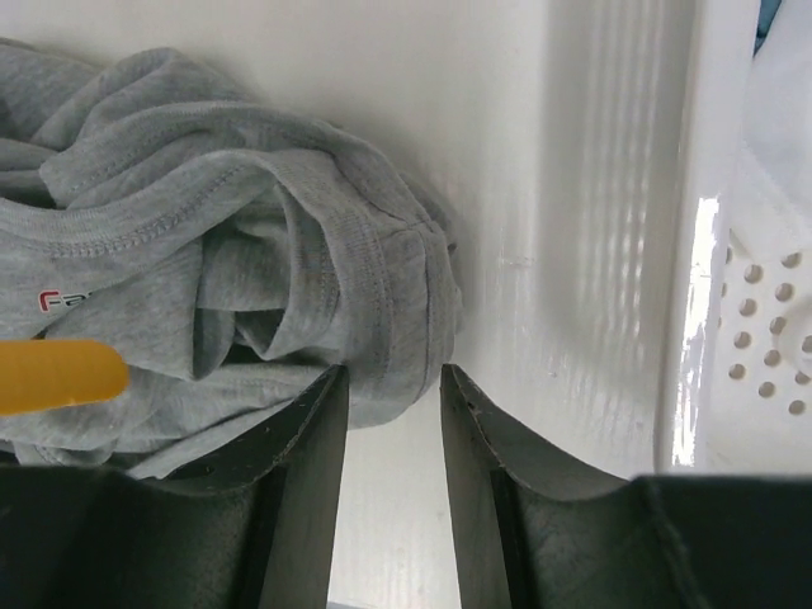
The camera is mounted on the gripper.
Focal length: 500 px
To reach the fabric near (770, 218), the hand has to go right.
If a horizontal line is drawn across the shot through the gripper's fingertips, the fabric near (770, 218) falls above it.
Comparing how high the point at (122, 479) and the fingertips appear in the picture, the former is lower.
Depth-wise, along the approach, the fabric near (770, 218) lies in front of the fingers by 41mm.
